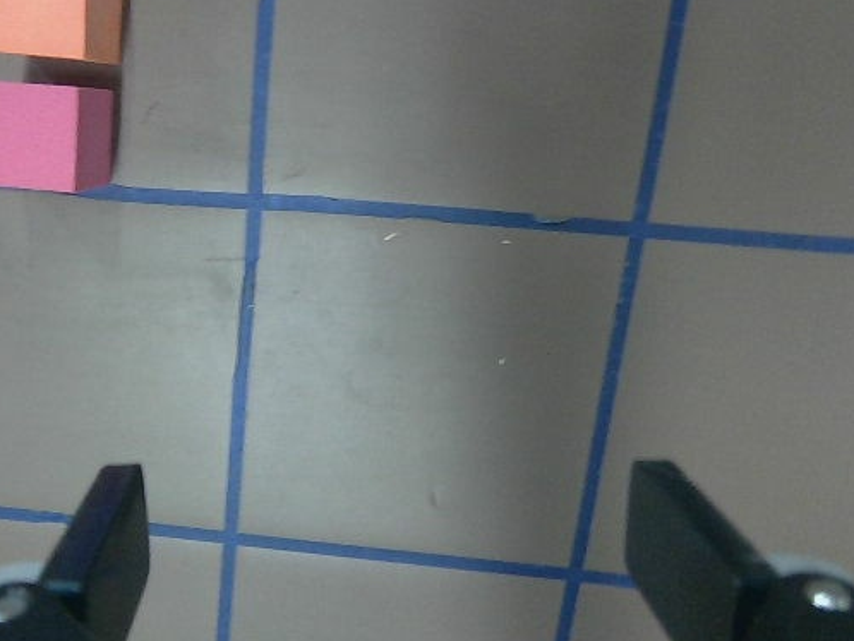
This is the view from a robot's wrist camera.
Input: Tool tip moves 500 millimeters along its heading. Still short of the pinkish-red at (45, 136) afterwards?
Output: nope
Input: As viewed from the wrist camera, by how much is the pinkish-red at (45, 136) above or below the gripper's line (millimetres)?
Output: Offset is 60 millimeters up.
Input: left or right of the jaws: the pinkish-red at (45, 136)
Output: Left, that's it.
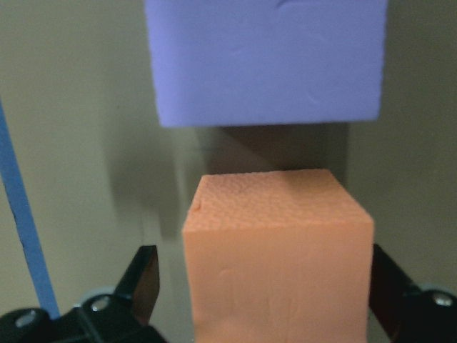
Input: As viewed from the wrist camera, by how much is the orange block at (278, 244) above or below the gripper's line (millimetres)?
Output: Offset is 26 millimeters up.
